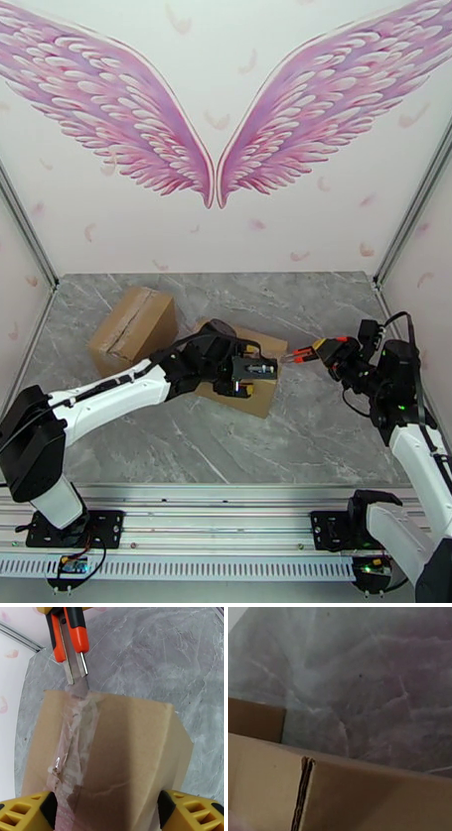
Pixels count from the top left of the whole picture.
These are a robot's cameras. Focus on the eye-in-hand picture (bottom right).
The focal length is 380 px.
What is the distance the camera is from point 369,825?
0.572 ft

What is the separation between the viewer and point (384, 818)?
18.0cm

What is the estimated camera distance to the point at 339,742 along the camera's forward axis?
1.387ft

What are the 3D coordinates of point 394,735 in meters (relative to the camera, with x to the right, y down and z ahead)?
(0.052, 0.016, 0.356)

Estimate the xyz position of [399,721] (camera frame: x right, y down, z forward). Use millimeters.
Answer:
(56, 3, 352)

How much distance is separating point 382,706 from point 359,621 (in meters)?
0.110

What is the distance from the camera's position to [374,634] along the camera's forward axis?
15.70 inches

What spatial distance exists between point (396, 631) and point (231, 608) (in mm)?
458

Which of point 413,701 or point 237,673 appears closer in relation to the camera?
point 413,701

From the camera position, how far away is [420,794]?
0.641ft

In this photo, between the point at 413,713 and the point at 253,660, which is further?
the point at 253,660

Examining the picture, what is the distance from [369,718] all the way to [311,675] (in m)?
0.134

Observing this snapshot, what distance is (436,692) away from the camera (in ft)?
1.052

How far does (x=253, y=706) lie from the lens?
1.658 feet

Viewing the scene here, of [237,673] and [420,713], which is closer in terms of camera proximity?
[420,713]

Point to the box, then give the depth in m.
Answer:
(388,819), 0.182 m

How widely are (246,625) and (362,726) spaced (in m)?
0.420

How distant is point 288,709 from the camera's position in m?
0.526
